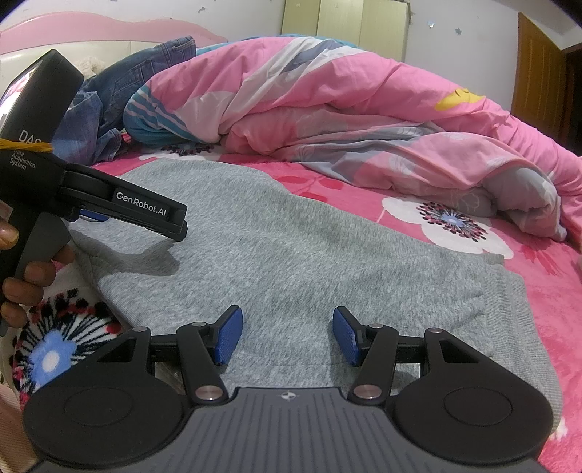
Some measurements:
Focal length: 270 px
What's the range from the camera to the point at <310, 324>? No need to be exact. ~15 cm.
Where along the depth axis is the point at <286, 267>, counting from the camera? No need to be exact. ~19 cm.
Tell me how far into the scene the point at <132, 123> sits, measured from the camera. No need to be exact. ~46 cm.
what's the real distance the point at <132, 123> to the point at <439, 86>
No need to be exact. ~64 cm.
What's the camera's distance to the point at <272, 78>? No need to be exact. ~42 cm.
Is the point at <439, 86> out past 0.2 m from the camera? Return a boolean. True
